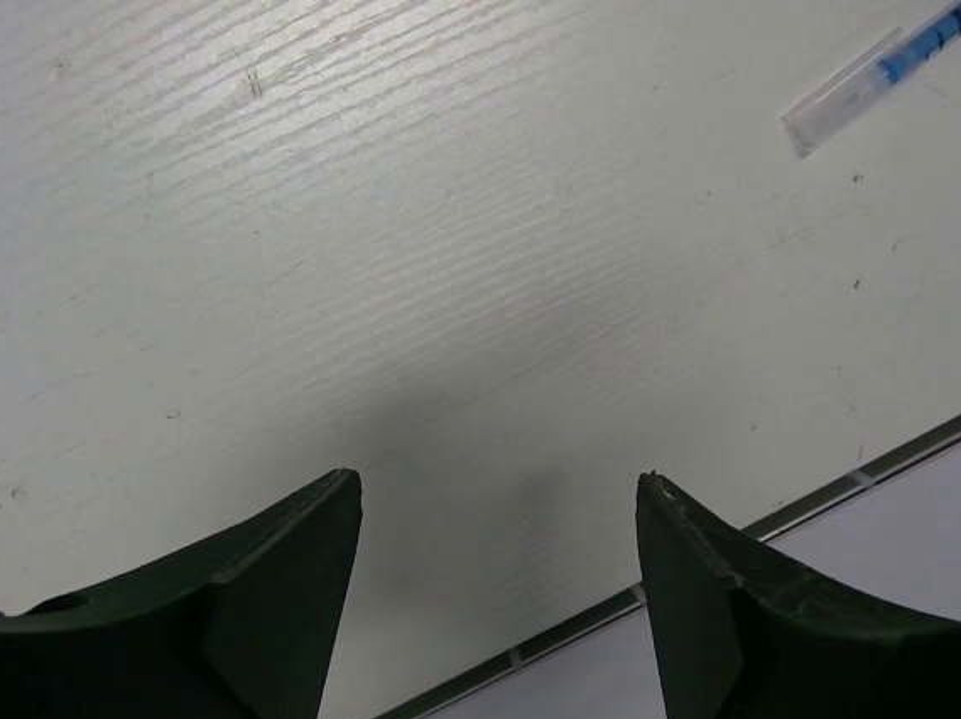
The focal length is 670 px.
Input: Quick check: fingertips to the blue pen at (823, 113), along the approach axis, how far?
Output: 4.8 inches.
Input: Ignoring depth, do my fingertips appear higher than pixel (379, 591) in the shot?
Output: Yes.
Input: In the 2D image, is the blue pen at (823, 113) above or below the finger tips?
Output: In the 2D image, the blue pen at (823, 113) is above the finger tips.
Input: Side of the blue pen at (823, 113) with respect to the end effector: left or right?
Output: The answer is right.
